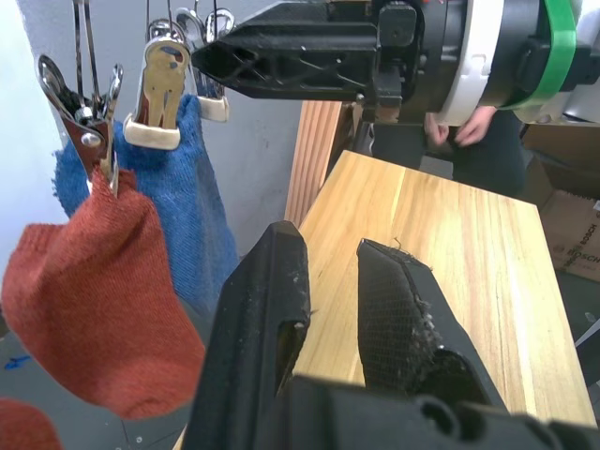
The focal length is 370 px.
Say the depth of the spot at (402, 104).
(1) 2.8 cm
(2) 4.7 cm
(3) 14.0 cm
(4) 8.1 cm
3
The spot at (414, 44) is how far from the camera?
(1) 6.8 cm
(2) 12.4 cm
2
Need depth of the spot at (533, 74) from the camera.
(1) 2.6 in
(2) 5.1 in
2
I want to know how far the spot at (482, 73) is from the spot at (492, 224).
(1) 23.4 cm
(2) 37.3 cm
2
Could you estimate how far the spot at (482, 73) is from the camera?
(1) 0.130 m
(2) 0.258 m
1
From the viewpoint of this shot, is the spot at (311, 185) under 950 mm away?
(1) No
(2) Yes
2
